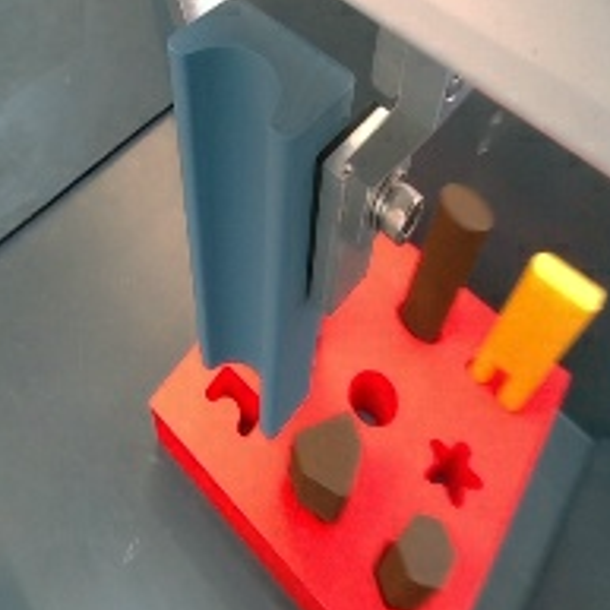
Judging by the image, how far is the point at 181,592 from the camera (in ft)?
1.124

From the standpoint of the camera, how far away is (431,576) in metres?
0.272

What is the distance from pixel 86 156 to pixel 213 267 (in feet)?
1.356

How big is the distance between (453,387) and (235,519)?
18.0 centimetres

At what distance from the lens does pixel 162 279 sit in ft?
1.501

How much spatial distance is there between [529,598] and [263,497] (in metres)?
0.206

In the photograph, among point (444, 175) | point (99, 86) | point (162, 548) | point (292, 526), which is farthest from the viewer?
point (99, 86)

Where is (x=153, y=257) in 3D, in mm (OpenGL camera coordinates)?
(-148, 35, -468)

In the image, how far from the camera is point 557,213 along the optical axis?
1.232 ft

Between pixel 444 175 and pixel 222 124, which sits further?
pixel 444 175

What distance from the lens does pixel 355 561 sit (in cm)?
32.0

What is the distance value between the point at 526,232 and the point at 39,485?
405mm

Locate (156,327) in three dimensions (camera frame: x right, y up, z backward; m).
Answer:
(-0.134, -0.015, -0.434)

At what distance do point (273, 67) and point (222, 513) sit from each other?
30.4 cm

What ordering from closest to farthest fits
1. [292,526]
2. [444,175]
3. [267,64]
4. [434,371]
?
[267,64], [292,526], [434,371], [444,175]

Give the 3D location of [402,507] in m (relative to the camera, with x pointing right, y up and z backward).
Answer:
(0.066, -0.103, -0.339)

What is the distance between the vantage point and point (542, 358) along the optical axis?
342mm

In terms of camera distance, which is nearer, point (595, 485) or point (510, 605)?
point (510, 605)

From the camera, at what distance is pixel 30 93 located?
467 mm

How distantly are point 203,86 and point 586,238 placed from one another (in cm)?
33.3

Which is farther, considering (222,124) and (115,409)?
(115,409)

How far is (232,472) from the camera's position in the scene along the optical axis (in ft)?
1.097

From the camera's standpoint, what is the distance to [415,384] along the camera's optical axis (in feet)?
1.256
